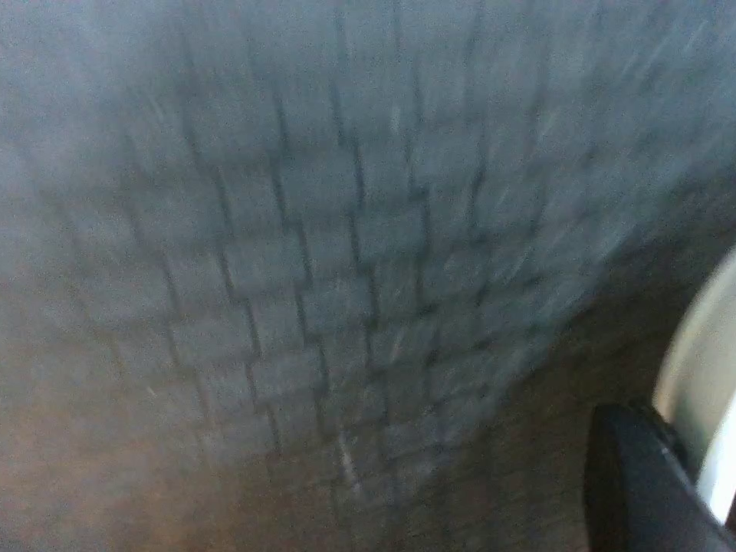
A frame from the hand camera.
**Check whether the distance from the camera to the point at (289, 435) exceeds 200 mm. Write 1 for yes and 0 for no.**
0

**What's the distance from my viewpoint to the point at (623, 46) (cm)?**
11 cm.

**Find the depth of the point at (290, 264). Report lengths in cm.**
11 cm.

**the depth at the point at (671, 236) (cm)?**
13 cm.

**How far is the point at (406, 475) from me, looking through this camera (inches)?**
5 in.

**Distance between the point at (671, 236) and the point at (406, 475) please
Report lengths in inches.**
3 in.

